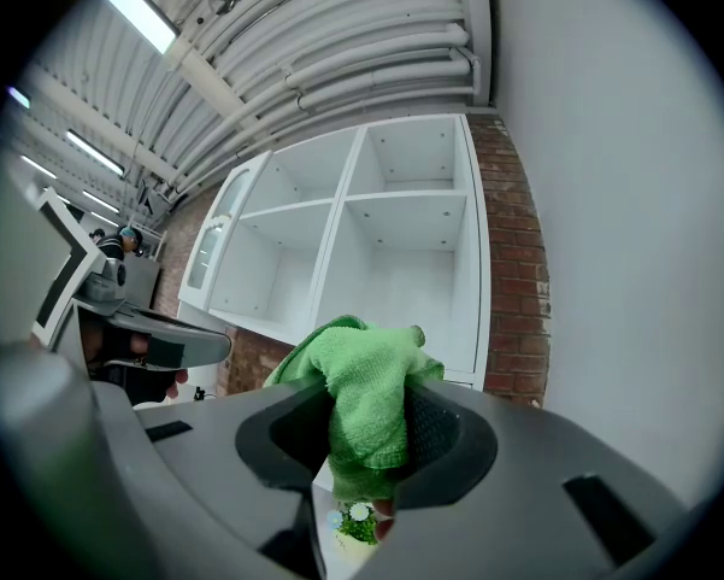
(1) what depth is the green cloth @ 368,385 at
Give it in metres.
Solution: 0.079 m
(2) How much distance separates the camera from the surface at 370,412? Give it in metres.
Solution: 0.078 m
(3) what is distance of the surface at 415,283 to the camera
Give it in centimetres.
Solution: 52.5 cm
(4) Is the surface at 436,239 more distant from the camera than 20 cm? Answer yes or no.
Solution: yes
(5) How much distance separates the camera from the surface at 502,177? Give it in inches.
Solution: 22.0 in
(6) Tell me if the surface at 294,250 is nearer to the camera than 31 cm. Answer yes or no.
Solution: no
